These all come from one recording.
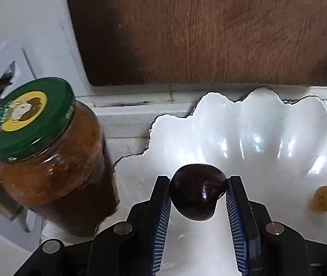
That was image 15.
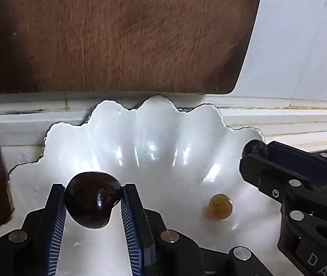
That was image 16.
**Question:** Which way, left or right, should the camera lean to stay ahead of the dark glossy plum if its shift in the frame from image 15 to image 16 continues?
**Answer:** left

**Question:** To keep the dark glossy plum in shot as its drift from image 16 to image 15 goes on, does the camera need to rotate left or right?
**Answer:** right

